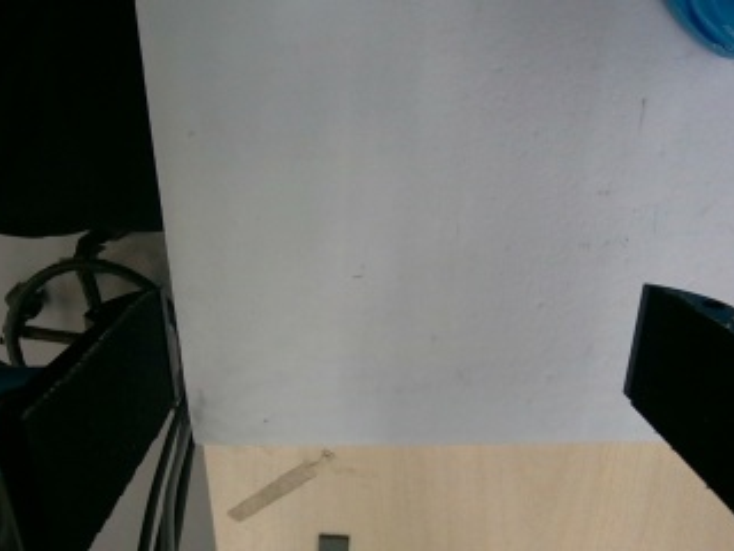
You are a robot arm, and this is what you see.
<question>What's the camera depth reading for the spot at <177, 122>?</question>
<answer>0.240 m.</answer>
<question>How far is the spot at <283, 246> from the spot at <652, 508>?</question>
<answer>0.296 m.</answer>
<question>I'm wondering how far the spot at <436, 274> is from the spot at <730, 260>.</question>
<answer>0.151 m.</answer>
